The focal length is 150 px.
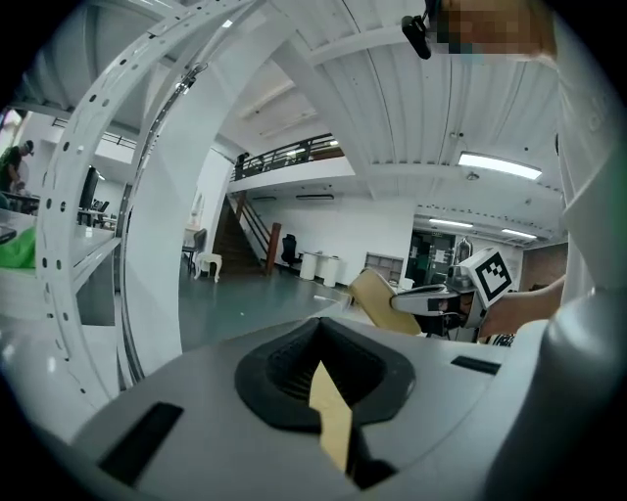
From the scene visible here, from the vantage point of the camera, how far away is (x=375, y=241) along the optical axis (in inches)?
136.54

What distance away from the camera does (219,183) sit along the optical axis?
2179mm

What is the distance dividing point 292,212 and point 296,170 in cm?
140.8

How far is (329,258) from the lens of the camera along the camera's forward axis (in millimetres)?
3603

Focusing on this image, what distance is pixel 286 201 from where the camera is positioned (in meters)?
4.498

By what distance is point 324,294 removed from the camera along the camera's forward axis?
288.7 centimetres

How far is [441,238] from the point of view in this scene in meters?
3.967

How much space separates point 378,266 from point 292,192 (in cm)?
311.7

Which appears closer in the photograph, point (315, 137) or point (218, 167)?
point (218, 167)

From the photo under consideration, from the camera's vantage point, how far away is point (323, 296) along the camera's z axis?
276.4 cm

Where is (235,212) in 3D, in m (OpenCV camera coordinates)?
(-2.499, -1.125, 4.254)

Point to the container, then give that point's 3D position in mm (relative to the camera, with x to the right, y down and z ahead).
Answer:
[379,299], at (119, 95, 253)

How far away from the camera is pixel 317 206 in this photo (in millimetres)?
4085

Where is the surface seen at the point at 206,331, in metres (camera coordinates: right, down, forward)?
(-0.945, 0.718, 1.014)

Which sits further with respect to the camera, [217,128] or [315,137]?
[315,137]

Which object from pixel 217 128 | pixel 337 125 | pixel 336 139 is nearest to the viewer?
pixel 217 128

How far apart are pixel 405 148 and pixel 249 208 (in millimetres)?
4171

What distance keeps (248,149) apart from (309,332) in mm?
6509
